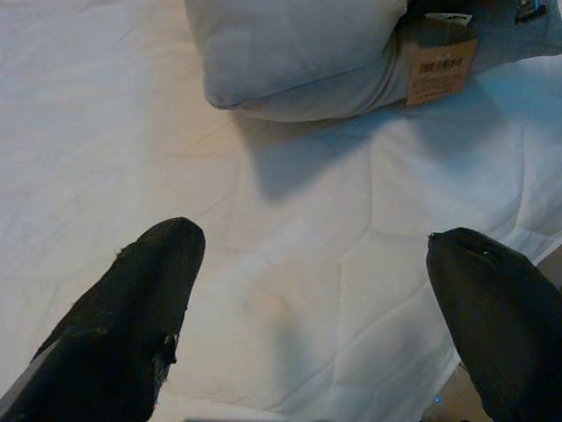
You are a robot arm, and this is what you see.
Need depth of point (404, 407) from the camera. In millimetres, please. 271 mm
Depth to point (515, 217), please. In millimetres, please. 289 mm
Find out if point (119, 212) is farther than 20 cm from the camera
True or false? true
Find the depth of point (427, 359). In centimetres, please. 27.4 cm
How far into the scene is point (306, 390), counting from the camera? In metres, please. 0.252 m
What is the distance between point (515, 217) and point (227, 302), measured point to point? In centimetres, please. 23.7 cm
